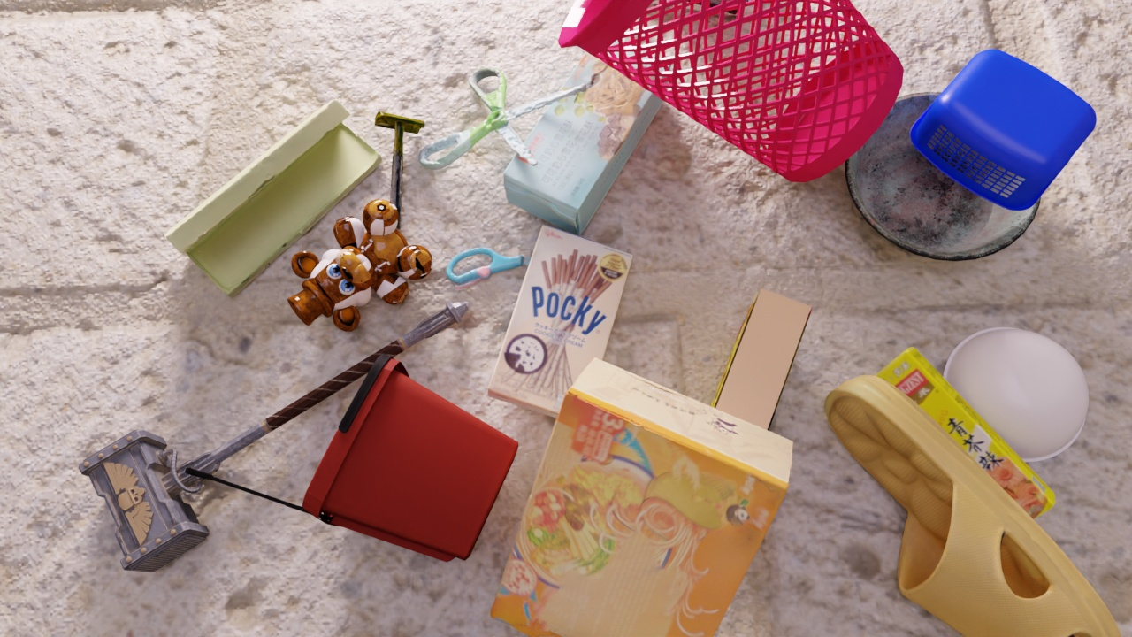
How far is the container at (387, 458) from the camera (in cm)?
58.7
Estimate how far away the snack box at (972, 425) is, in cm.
61.6
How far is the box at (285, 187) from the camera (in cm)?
71.7
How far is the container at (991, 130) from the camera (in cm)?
64.6
